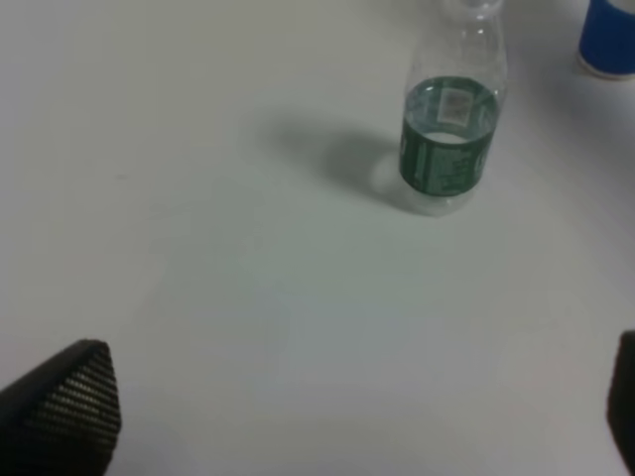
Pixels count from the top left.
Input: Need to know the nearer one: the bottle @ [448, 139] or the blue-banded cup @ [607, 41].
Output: bottle
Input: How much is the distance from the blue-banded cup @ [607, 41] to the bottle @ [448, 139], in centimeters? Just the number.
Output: 19.8
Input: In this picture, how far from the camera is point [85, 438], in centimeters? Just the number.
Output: 9.5
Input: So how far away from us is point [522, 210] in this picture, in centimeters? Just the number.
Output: 41.9
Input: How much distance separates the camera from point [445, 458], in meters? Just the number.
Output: 0.319
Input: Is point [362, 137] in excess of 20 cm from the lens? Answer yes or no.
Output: yes
